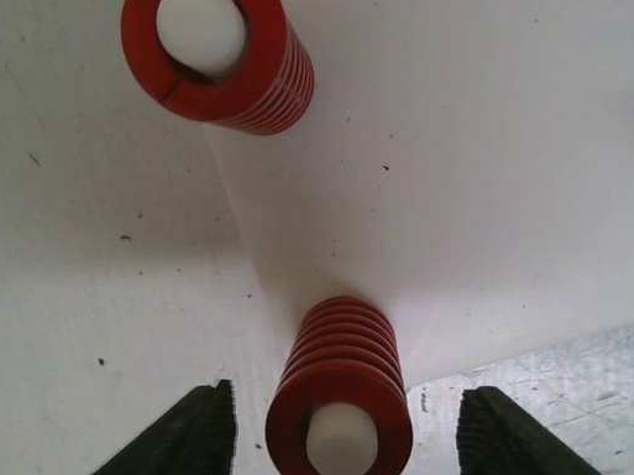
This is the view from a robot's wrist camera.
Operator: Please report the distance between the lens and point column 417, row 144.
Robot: 13.5 cm
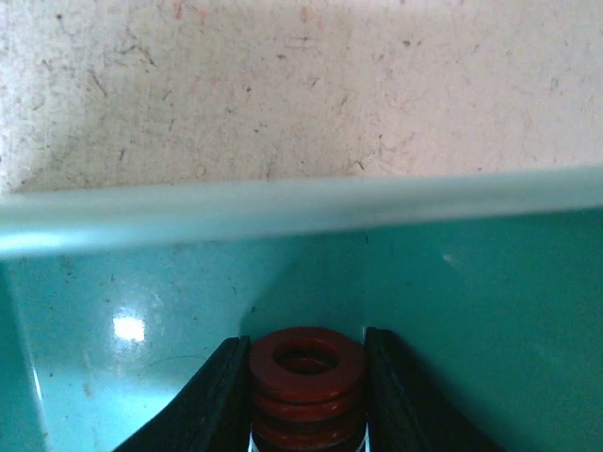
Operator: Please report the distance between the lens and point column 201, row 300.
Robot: 9.6 cm
